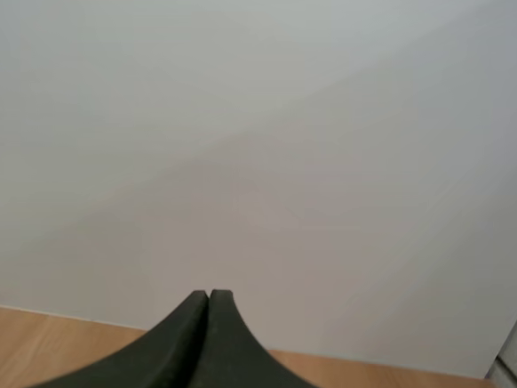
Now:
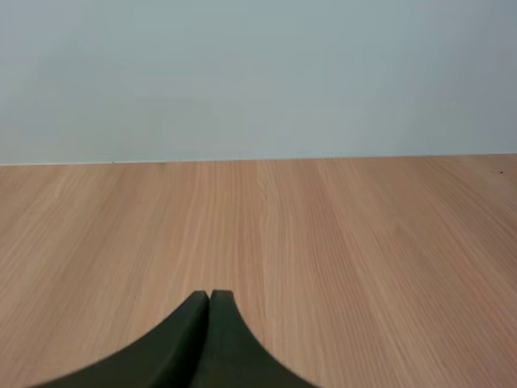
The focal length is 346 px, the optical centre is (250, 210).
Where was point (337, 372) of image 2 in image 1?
out of view
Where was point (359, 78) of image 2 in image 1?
[332, 295]
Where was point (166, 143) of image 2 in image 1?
[148, 313]
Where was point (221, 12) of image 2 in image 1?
[221, 227]
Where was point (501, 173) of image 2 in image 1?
out of view
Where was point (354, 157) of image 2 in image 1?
[320, 355]
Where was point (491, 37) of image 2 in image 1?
[446, 285]
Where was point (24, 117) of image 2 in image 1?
[21, 268]
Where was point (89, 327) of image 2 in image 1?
out of view
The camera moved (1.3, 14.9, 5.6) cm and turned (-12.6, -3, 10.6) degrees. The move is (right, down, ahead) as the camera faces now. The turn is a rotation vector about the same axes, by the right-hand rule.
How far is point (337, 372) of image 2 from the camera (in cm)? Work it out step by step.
In image 1: out of view, so can't triangulate
Estimated depth: about 22.8 cm
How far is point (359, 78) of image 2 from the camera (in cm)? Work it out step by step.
In image 1: (332, 295)
Lens distortion: small
With the camera's turn undone = (332, 295) rotated by (12.6, 3, -10.6) degrees = (356, 200)
Parallax in y = 200 - 78 = 122 px
Pixels from centre = 200 - 210 = -10 px
Depth = (focal length * move down - pixels from centre * move ahead) / parallax = (346 * 14.9 - (-10) * 5.6) / 122 = (5155.4 - (-56)) / 122 = 5211.4 / 122 = 42.7 cm
